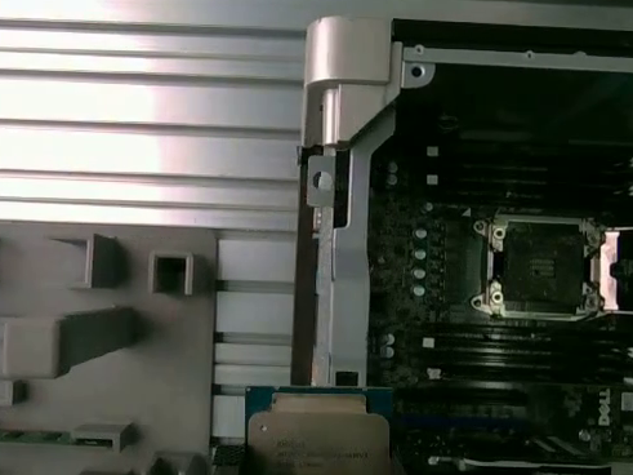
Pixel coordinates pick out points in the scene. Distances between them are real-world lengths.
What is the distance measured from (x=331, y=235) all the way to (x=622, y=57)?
0.501ft

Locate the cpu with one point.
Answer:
(315, 474)

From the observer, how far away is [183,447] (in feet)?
1.222

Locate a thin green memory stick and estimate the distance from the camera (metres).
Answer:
(21, 436), 0.352 metres

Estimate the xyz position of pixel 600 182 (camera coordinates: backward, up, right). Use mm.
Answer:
(-388, 40, 208)

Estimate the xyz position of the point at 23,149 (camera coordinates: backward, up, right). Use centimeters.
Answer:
(-39.2, 7.0, -23.0)

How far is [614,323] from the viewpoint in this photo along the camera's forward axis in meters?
0.382

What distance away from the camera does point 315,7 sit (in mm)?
415

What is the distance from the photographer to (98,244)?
0.351 m

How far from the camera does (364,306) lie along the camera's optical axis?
0.223 m

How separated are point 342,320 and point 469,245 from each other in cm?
19.0

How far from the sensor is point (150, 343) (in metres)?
0.377

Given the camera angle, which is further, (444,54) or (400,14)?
(400,14)

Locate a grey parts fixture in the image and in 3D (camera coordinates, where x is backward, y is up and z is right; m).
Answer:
(58, 364), at (-0.240, -0.062, -0.126)

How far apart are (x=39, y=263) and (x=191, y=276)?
13.1cm

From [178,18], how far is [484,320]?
331 millimetres

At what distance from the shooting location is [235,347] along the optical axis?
0.387m

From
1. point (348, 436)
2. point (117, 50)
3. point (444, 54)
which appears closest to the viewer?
point (348, 436)

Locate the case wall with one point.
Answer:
(322, 208)

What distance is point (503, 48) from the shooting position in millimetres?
238
